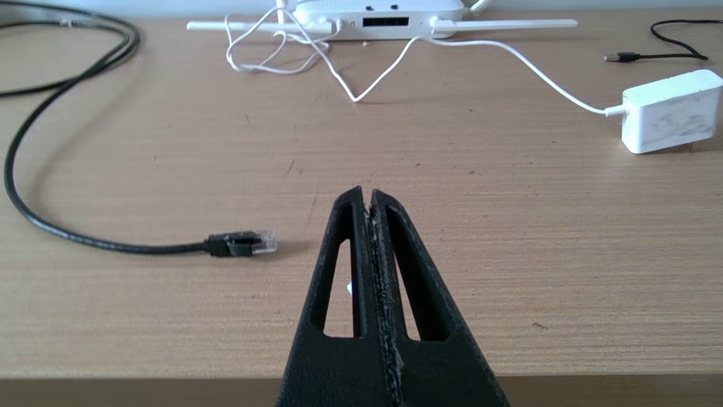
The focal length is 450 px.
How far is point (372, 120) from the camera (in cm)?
38.0
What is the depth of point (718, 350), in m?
0.211
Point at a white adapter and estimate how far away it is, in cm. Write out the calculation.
Pixel: (671, 105)
Opposite edges: (665, 79), (681, 144)
Size in pixels = sqrt((681 - 665)^2 + (144 - 79)^2) = 67 px
Actual size ≈ 5.1 cm
Distance = focal length * actual size / size in pixels = 450 * 5.1 / 67 = 34.3 cm
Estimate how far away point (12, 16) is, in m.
0.585
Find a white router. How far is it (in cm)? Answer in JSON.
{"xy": [399, 12], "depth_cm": 50.5}
